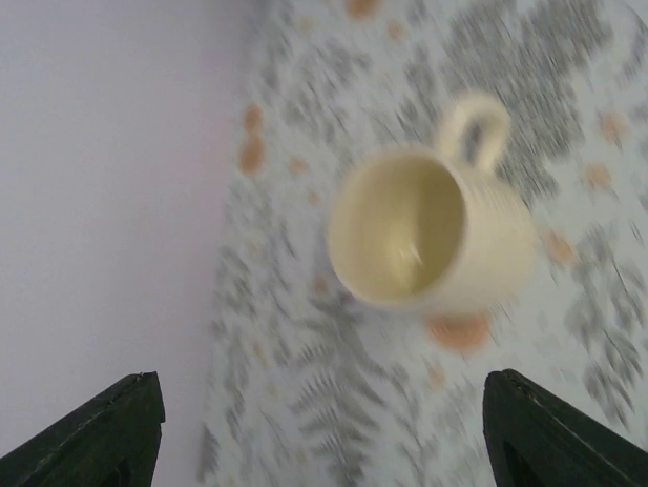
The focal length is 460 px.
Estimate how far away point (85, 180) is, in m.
0.374
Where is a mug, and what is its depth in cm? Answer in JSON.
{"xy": [432, 231], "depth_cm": 31.5}
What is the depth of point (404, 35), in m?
0.359
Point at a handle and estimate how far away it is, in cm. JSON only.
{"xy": [481, 108], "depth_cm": 24.7}
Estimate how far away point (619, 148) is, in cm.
25.4
